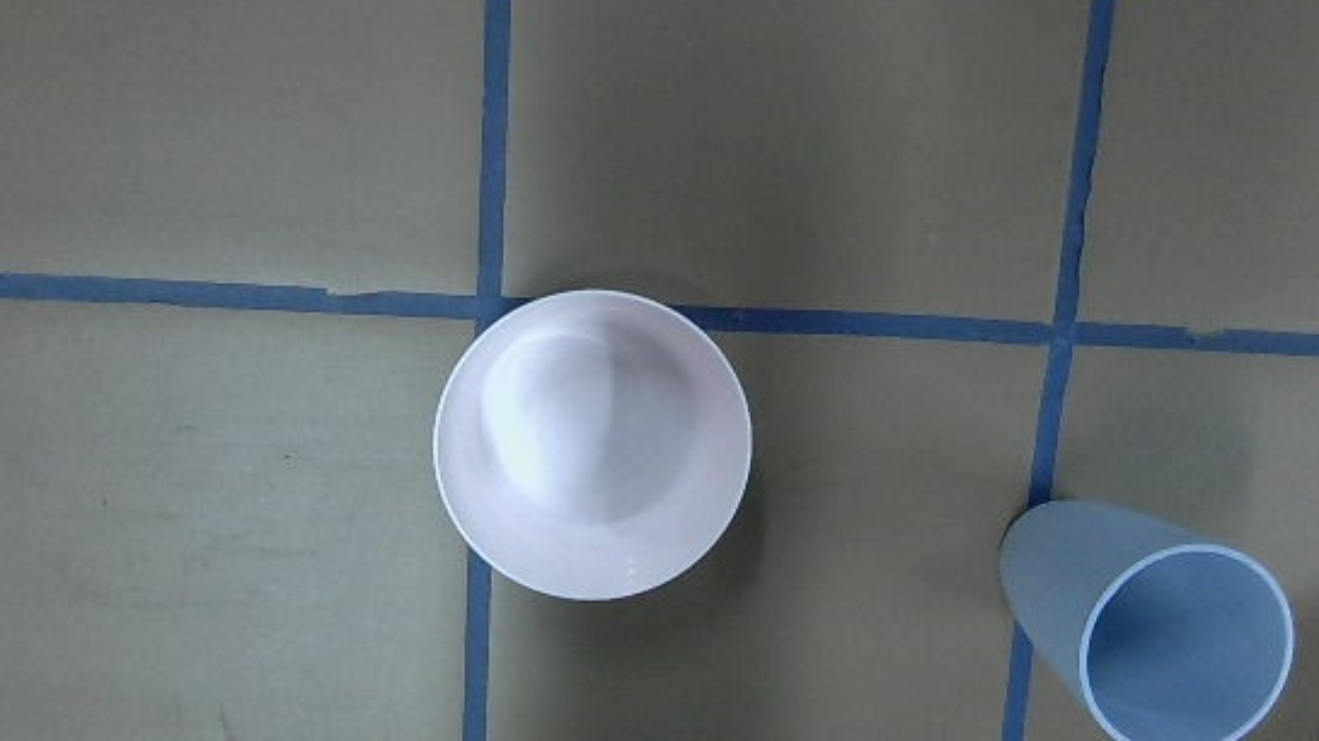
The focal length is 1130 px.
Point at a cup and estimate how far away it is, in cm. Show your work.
Location: (1162, 623)
Opposite edges: (1000, 573), (1281, 691)
Apparent size = √((1281 - 1000)² + (691 - 573)²) = 305 px
Physical size ≈ 11.3 cm
Distance = focal length × physical size / apparent size = 1130 × 11.3 / 305 = 41.9 cm
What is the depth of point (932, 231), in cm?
46.6
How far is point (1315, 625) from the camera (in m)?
0.518
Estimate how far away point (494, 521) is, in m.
0.443
